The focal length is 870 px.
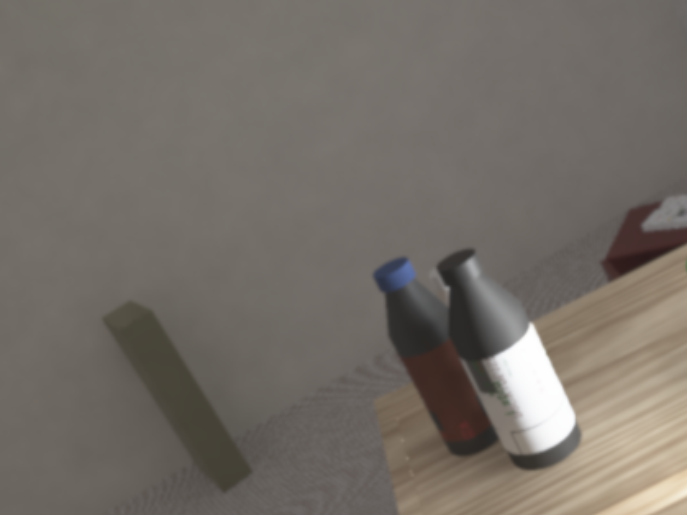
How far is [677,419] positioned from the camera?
0.585 m

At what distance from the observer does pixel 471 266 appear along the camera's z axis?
0.579 m

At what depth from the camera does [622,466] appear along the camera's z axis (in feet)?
1.866

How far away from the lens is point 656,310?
73.1 cm

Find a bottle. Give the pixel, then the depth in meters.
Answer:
[433,360], 0.644 meters

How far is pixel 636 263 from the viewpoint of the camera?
6.579ft

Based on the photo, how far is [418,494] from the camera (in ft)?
2.157

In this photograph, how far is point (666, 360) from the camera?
65.6 centimetres
